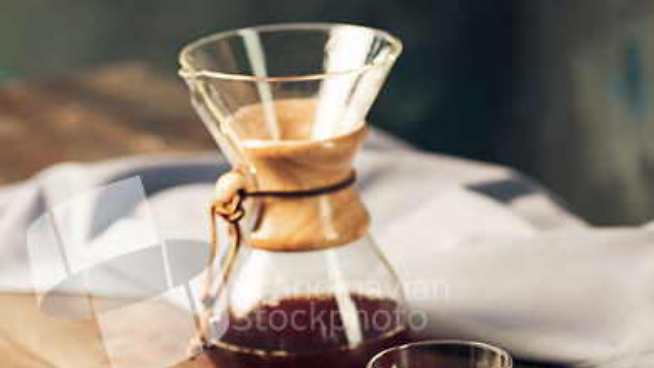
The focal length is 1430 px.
- Using depth, how far is the glass coffee maker at (295, 206) from the leather cord tie at (235, 235)?
- Around 0.045m.
- distance camera the glass coffee maker at (295, 206)
- It's about 0.832m away.
